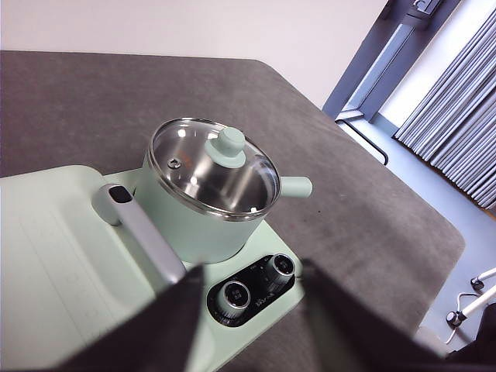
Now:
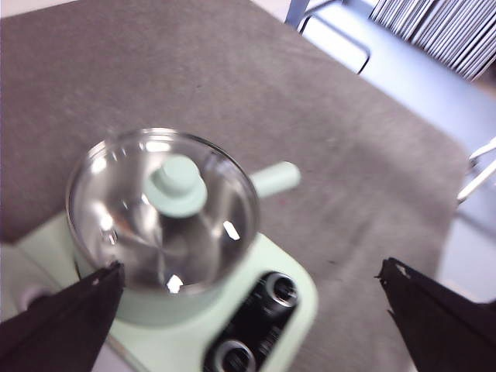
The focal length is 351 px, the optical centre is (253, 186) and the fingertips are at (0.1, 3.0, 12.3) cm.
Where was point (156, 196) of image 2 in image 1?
[212, 150]
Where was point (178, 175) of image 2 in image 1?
[232, 137]
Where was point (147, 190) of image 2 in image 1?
[206, 147]
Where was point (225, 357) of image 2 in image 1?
[229, 286]
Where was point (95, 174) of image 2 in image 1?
[172, 133]
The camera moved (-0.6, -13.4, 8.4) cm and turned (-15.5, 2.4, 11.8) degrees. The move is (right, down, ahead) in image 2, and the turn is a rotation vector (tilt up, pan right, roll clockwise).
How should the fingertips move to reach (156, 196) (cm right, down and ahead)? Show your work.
Match in image 1: (212, 150)
Lens distortion: small
Corrected for the turn = (212, 150) rotated by (15.5, -2.4, -11.8) degrees = (177, 61)
Parallax in y = 61 - 196 = -135 px
Pixels from centre = 61 - 186 = -125 px
Depth = (focal length × move down - pixels from centre × move ahead) / parallax = (351 × (-13.4) - (-125) × 8.4) / (-135) = (-4703.4 - (-1050)) / (-135) = -3653.4 / (-135) = 27.1 cm
Right of the camera = (x - centre x) × depth / focal length = (156 - 253) × 27.1 / 351 = -7.5 cm
Down from the camera = (y - centre y) × depth / focal length = (196 - 186) × 27.1 / 351 = 0.8 cm
From the fingertips = (right, down, depth) - fingertips = (-7.5, 0.8, 27.1) - (0.1, 3.0, 12.3) = (-7.6, -2.2, 14.8) cm
Would the fingertips close on that exact spot? no
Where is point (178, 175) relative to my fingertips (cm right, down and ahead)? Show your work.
Match in image 1: (232, 137)
Lens distortion: small
Corrected for the turn = (232, 137) rotated by (15.5, -2.4, -11.8) degrees = (194, 42)
Parallax in y = 42 - 175 = -133 px
Pixels from centre = 42 - 186 = -144 px
Depth = (focal length × move down - pixels from centre × move ahead) / parallax = (351 × (-13.4) - (-144) × 8.4) / (-133) = (-4703.4 - (-1209.6)) / (-133) = -3493.8 / (-133) = 26.3 cm
Right of the camera = (x - centre x) × depth / focal length = (178 - 253) × 26.3 / 351 = -5.6 cm
Down from the camera = (y - centre y) × depth / focal length = (175 - 186) × 26.3 / 351 = -0.8 cm
From the fingertips = (right, down, depth) - fingertips = (-5.6, -0.8, 26.3) - (0.1, 3.0, 12.3) = (-5.7, -3.8, 14.0) cm
Would the fingertips close on that exact spot? no
